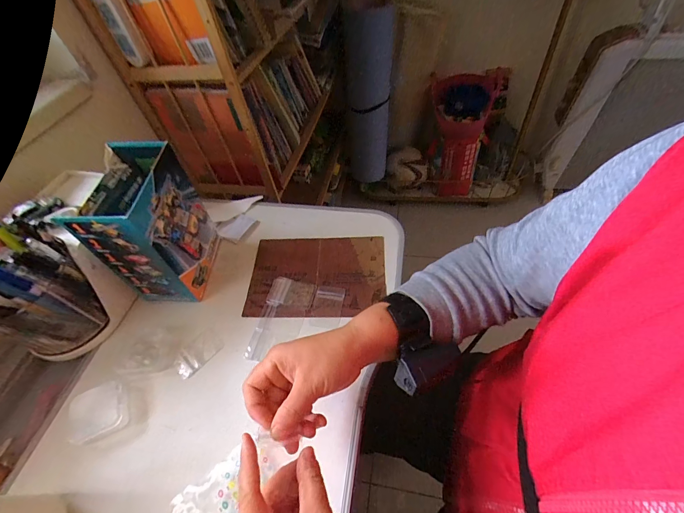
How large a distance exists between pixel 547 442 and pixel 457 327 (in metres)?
0.132

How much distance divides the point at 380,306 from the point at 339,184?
1.177 m

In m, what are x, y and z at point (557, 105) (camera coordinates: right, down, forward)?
(0.739, -0.516, 1.089)

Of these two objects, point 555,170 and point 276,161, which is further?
point 555,170

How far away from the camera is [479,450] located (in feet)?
1.125

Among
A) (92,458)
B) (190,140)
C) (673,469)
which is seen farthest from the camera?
(190,140)

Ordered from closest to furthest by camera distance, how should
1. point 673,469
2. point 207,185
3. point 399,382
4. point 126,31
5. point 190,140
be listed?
1. point 673,469
2. point 399,382
3. point 126,31
4. point 190,140
5. point 207,185

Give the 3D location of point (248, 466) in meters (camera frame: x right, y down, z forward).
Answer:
(-0.071, 0.160, 0.242)

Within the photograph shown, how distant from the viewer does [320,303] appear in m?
0.434

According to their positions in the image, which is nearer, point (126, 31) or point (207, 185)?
point (126, 31)

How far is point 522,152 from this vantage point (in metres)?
1.356

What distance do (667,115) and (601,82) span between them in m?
0.262

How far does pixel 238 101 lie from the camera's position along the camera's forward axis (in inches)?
23.42

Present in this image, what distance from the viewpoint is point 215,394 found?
0.375 metres

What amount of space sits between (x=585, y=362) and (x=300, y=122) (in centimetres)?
98.3

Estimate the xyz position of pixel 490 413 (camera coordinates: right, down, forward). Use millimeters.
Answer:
(168, 177, 359)

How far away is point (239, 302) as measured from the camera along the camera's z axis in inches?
17.55

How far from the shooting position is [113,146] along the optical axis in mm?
385

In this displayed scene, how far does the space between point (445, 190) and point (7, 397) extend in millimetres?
1521

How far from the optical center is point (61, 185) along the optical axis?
1.546 feet

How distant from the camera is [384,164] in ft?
4.666

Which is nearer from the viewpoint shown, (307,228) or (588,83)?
(307,228)

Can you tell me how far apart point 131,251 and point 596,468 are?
1.418ft
